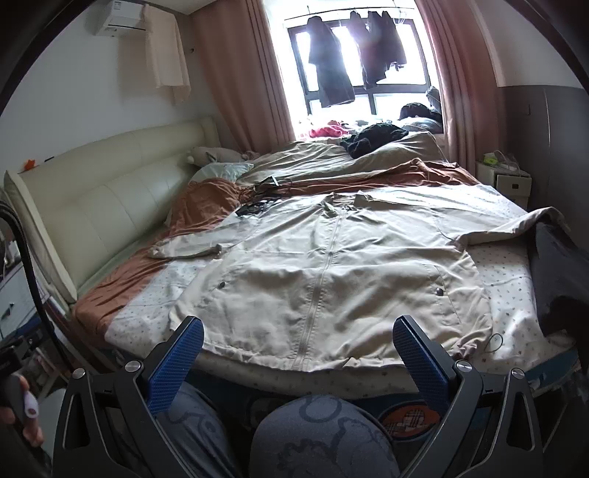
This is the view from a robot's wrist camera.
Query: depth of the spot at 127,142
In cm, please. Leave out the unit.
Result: 93.3
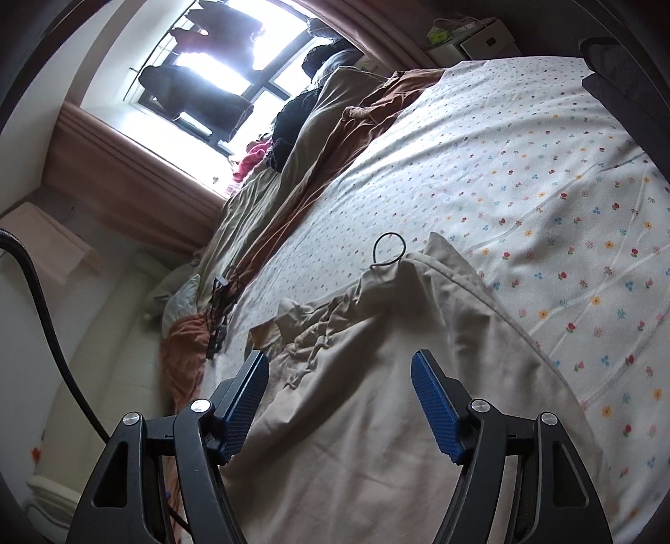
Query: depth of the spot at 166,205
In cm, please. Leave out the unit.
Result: 133.9
